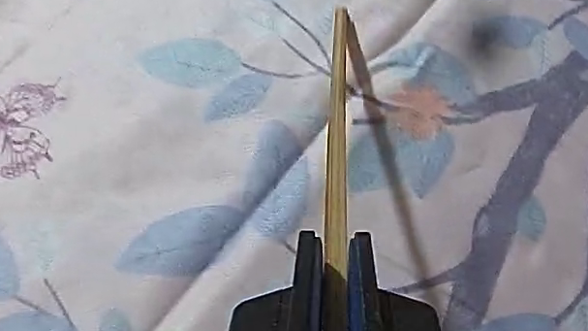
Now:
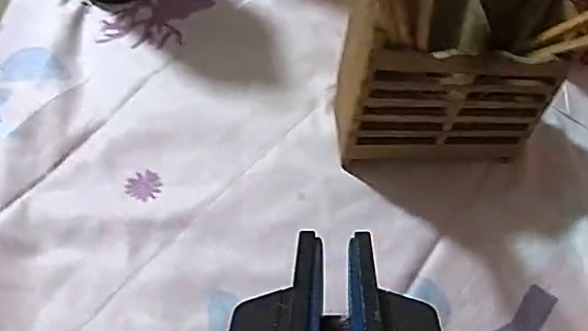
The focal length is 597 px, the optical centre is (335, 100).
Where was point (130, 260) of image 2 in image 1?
out of view
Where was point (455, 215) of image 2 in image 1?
out of view
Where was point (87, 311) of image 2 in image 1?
out of view
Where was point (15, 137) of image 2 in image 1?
out of view
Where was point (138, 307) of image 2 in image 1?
out of view
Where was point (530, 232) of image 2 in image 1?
out of view
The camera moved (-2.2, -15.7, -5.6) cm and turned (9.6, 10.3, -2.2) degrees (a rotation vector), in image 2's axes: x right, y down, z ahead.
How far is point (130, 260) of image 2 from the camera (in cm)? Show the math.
Match in image 1: out of view, so can't triangulate
Estimated depth ≈ 36.0 cm
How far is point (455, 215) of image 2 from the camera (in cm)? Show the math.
Match in image 1: out of view, so can't triangulate
Estimated depth ≈ 42.4 cm
